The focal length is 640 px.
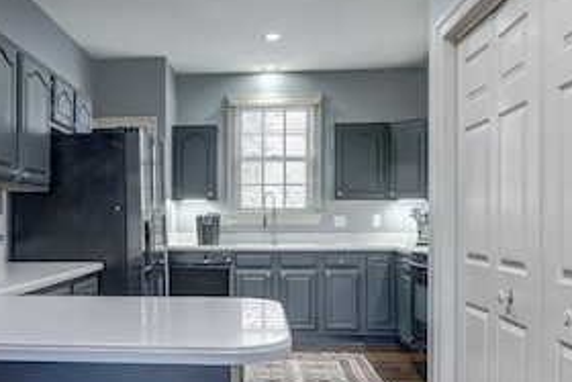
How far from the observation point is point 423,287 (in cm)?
472

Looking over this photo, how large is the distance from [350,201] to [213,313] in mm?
4866

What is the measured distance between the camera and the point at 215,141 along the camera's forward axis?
20.4 ft

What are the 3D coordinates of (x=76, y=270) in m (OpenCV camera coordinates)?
(-1.12, 0.43, 3.25)

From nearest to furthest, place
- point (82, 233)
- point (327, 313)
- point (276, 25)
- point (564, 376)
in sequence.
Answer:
point (564, 376) → point (82, 233) → point (276, 25) → point (327, 313)

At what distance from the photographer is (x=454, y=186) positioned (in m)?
2.88

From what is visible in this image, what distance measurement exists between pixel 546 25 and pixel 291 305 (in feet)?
13.1

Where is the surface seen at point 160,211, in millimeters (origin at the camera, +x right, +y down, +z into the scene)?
(-967, 158, 4742)

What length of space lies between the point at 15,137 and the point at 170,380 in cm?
215

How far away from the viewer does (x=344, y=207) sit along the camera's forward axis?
6.37 metres

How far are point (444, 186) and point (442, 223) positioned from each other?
6.3 inches

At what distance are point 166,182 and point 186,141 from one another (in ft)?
1.88

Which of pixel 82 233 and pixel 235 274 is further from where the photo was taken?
pixel 235 274

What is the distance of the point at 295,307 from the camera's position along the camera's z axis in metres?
5.66

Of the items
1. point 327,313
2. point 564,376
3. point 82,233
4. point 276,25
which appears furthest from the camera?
point 327,313

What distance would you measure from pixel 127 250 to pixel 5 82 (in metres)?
1.26

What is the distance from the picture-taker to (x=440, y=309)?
2.95 meters

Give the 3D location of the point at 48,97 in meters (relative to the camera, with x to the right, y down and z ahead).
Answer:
(-1.40, -0.55, 3.57)

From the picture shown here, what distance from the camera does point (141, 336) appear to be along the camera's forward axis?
1232 millimetres

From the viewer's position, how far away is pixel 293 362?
15.8ft

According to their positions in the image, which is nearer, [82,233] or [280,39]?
[82,233]

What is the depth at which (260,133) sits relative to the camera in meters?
6.39

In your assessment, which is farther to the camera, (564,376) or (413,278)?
(413,278)
